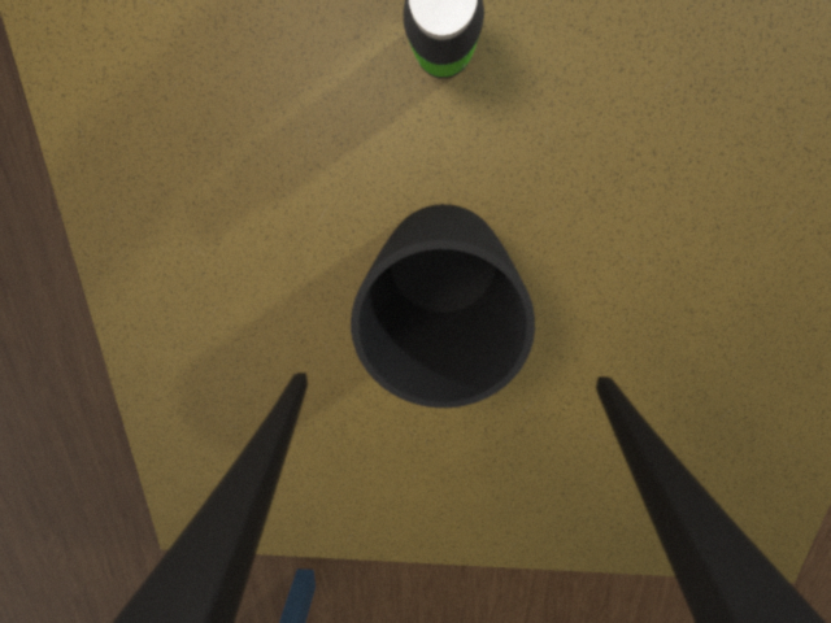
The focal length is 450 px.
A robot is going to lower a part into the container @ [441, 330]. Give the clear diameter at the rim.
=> ~94 millimeters
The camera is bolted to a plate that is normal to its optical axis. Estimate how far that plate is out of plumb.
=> ~67°
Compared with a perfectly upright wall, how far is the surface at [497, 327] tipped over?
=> ~1°
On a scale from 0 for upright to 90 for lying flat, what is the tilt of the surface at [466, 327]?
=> ~2°
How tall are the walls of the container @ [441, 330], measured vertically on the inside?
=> ~135 millimeters
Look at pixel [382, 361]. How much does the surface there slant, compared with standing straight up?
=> ~0°
